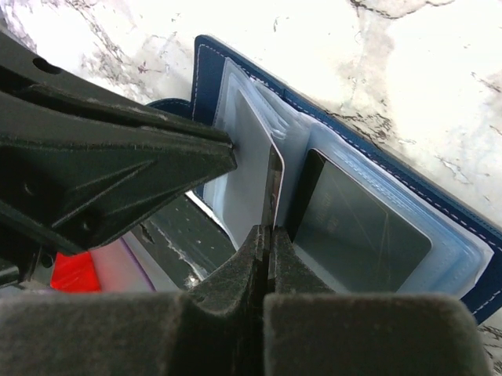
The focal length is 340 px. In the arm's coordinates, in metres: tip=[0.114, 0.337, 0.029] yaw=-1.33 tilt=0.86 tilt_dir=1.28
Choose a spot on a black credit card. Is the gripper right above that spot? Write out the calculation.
Black credit card: pixel (359, 246)
Spot straight below the gripper: (299, 217)
Gap right in the image ≈ 0.036 m
Gap up in the image ≈ 0.005 m, ignoring height (the point only appears below the landing spot because of the viewpoint)
Image right, in the arm's axes = (cos(yaw), sin(yaw)) = (cos(-1.33), sin(-1.33)) = (0.238, -0.971)
Image up, in the arm's axes = (-sin(yaw), cos(yaw)) = (0.971, 0.238)
Move = gap right × image right + gap up × image up = 0.036 × (0.238, -0.971) + 0.005 × (0.971, 0.238) = (0.013, -0.034) m
Goal = tip + move = (0.114, 0.337) + (0.013, -0.034) = (0.127, 0.303) m
Distance to move = √(0.013² + (-0.034)²) = 0.036 m
Lined up (within 0.02 m)? 0.036 ≥ 0.02, so no
